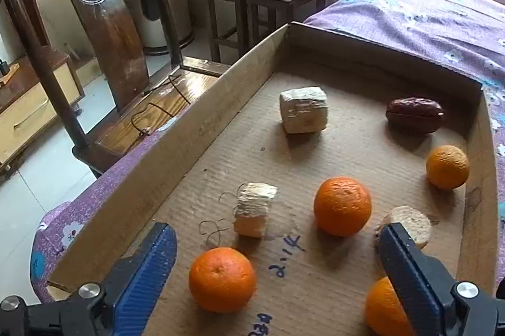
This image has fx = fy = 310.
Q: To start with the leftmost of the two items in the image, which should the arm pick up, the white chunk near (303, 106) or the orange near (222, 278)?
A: The orange.
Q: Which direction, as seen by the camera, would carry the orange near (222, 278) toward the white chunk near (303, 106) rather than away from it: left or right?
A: Right.
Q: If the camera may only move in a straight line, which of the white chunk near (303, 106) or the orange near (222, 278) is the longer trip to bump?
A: The white chunk.
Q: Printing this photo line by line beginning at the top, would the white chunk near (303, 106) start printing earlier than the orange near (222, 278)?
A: Yes.
